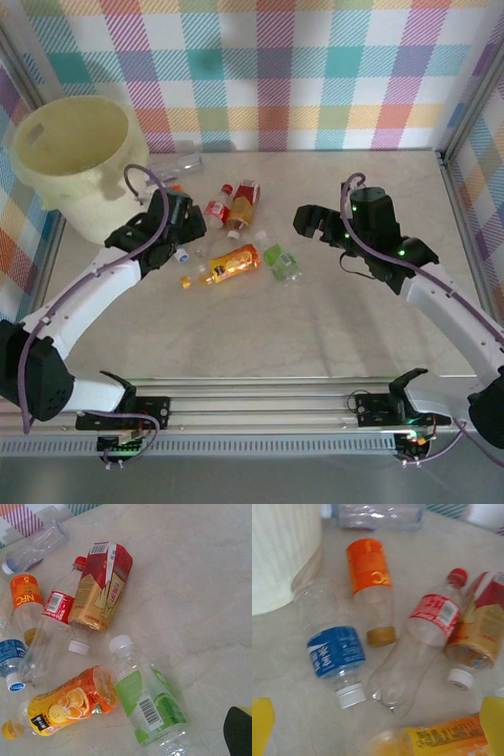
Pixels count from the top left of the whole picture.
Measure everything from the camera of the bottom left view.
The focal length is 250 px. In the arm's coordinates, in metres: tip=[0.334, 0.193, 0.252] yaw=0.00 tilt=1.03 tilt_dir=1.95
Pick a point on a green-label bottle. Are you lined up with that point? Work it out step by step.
Green-label bottle: pixel (151, 709)
Spot straight below the gripper: (214, 740)
Offset right in the image ≈ -0.048 m
Offset up in the image ≈ 0.030 m
Image right, in the arm's axes = (cos(yaw), sin(yaw)) = (cos(0.00), sin(0.00)) = (1.000, 0.000)
Image up, in the arm's axes = (-sin(yaw), cos(yaw)) = (0.000, 1.000)
Move = offset right × image right + offset up × image up = -0.048 × (1.000, 0.000) + 0.030 × (0.000, 1.000) = (-0.048, 0.030) m
New position = tip + move = (0.334, 0.193) + (-0.048, 0.030) = (0.286, 0.223) m
Distance to move = √((-0.048)² + 0.030²) = 0.057 m
Lined up (within 0.02 m)? 0.057 ≥ 0.02, so no
